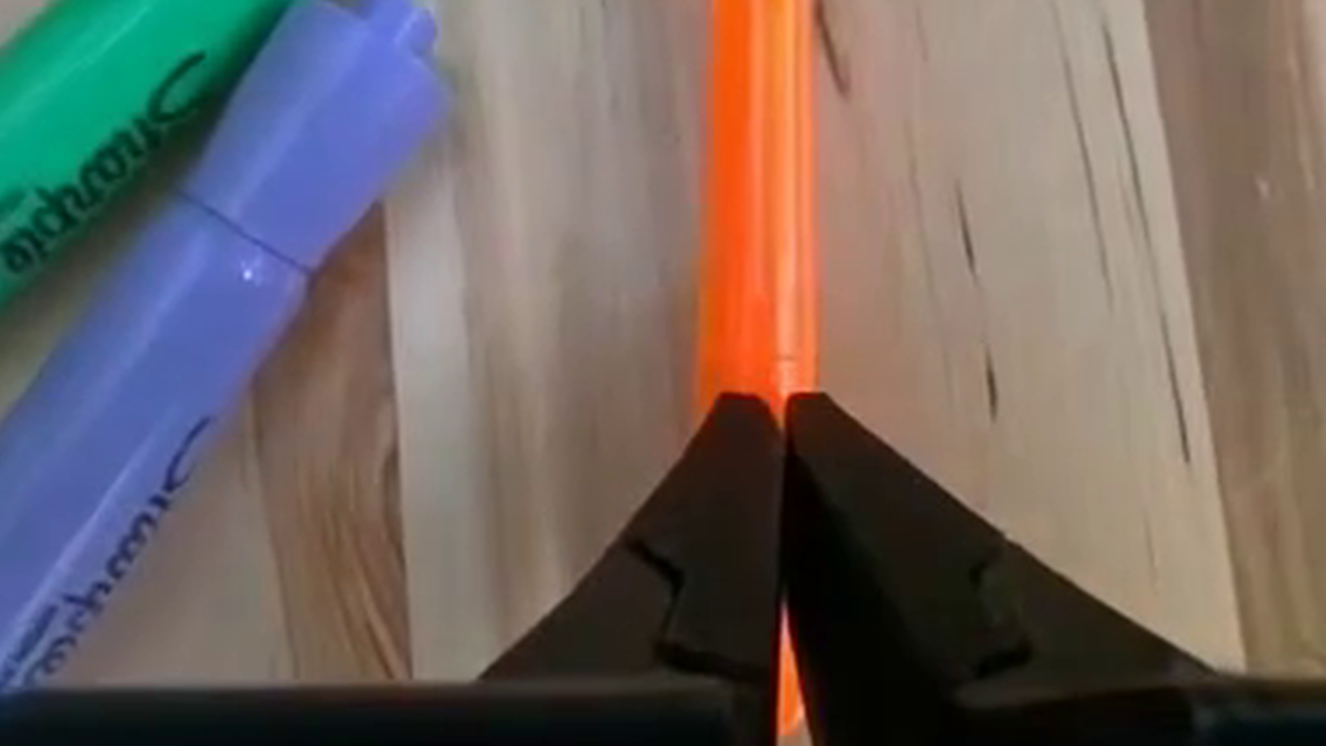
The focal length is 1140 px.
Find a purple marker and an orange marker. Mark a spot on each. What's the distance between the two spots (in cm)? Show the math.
Purple marker: pixel (8, 576), depth ≈ 8.5 cm
Orange marker: pixel (764, 260), depth ≈ 10.3 cm
Gap across the image ≈ 6.3 cm
Depth gap = 10.3 − 8.5 = 1.8 cm
Distance = √(gap across the image² + depth gap²) = √(6.3² + 1.8²) = 6.6 cm
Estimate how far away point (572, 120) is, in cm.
10.9
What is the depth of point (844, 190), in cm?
11.0
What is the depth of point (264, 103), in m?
0.094
